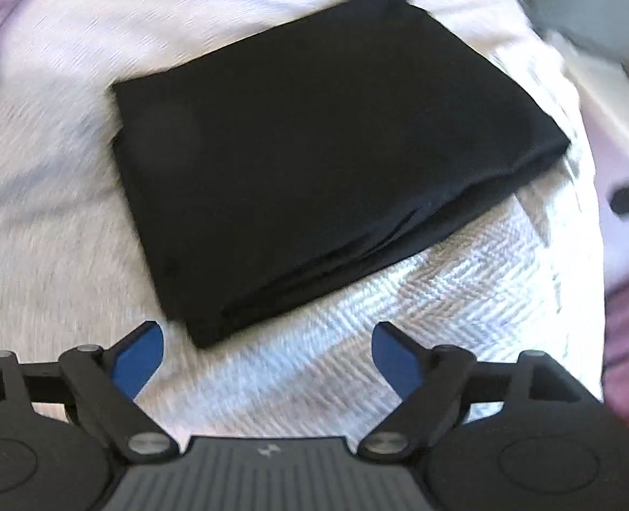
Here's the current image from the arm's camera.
Looking at this photo, what's the depth of the point at 70,126? Answer in cm. Roughly is fine. Write numbers in words.
twenty-nine centimetres

Find the depth of the point at 343,67. Answer in cm. Roughly is fine. Write numbers in words.
thirty-two centimetres

I need to know which is nearer the camera, the point at 88,238 or the point at 289,427.
the point at 289,427

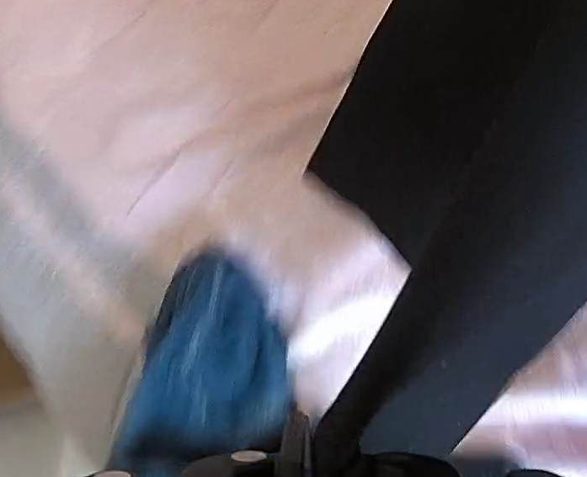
Looking at this photo, what's the depth of the point at 104,195? Answer in cm. Roughly is fine. Write numbers in words.
fifty-nine centimetres

Find the depth of the point at 436,101. Answer in cm. Roughly is fine. Write numbers in words.
thirty-five centimetres

I need to know which is nearer the camera, the point at 123,188 or the point at 199,333.
the point at 199,333

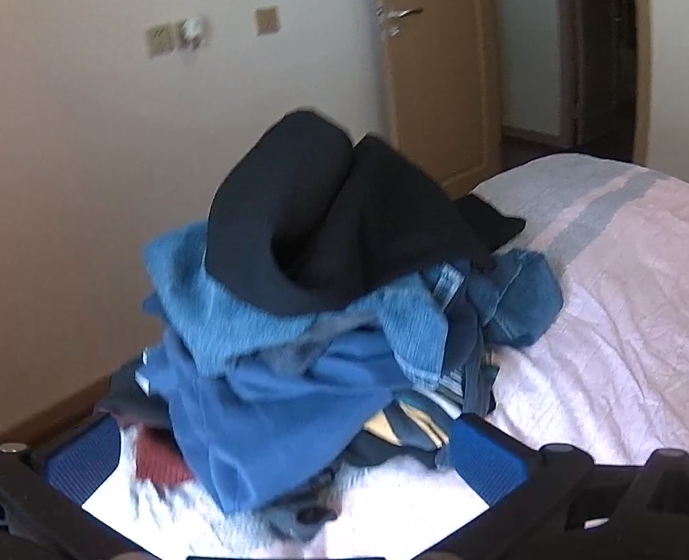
Looking at this photo, what's the depth of the point at 436,332? Answer in cm. Roughly is fine. Write numbers in words.
forty-six centimetres

Find the depth of the point at 254,48. Answer in cm. Roughly is fine. Write numbers in words.
one hundred fifty-four centimetres

I need to know which is nearer the camera, the point at 237,282 or the point at 28,140.
the point at 237,282

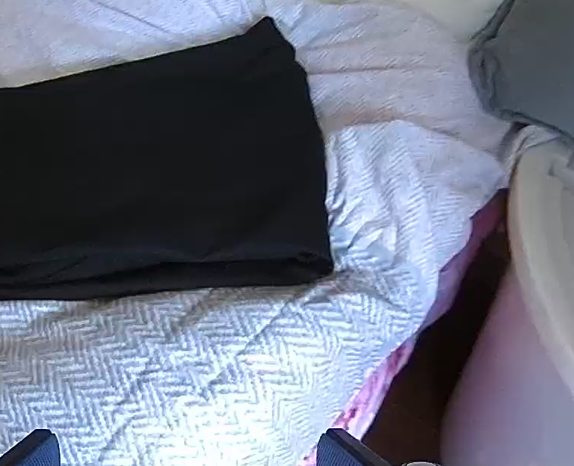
Looking at this photo, what's the depth of the point at 337,255? Answer in cm. Roughly is fine. Write numbers in words.
forty-two centimetres

Find the depth of the point at 39,452. Answer in cm. Roughly is fine. Write numbers in words.
ten centimetres

I need to know which is nearer the camera, the point at 35,32 or the point at 336,120.
the point at 336,120

